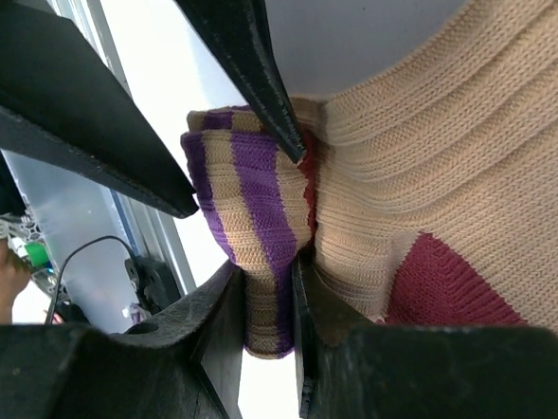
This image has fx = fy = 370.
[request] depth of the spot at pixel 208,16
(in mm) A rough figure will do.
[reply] Roughly 68 millimetres.
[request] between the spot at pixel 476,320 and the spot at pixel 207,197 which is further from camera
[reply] I'd go with the spot at pixel 207,197.
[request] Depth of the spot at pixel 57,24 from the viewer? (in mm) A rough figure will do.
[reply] It's about 98 millimetres away.
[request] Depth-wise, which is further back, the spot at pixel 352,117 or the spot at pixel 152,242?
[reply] That would be the spot at pixel 152,242.
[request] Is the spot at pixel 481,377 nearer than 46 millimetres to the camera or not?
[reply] yes
